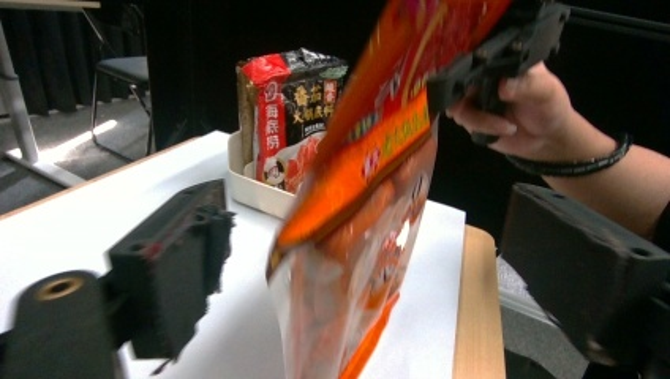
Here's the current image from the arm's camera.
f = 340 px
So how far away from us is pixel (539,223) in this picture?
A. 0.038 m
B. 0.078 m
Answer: B
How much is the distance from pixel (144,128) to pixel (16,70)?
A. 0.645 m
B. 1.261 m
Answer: A
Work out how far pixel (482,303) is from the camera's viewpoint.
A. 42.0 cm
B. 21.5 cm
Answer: A
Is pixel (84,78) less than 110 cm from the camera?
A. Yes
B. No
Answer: B
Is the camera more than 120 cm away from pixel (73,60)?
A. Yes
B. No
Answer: A
